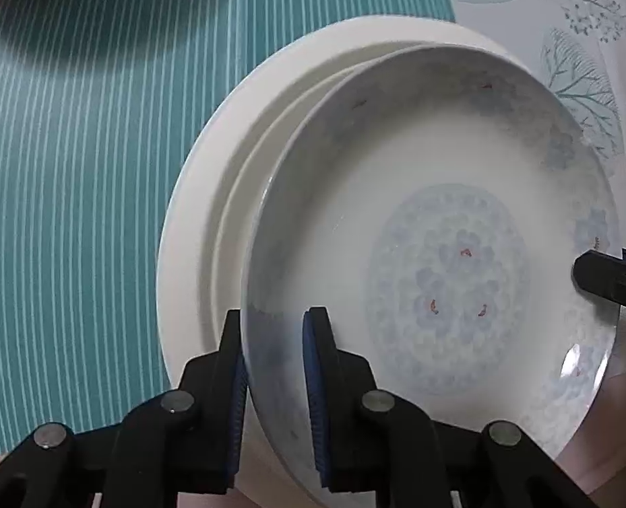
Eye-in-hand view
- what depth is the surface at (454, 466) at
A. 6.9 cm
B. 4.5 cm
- A.
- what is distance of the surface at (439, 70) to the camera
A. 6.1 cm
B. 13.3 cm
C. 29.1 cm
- B.
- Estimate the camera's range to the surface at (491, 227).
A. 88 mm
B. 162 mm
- B.
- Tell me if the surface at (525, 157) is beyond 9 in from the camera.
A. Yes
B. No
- B.
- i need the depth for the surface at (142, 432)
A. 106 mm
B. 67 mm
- B.
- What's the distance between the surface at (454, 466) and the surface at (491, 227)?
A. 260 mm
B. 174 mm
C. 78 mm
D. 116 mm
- D.
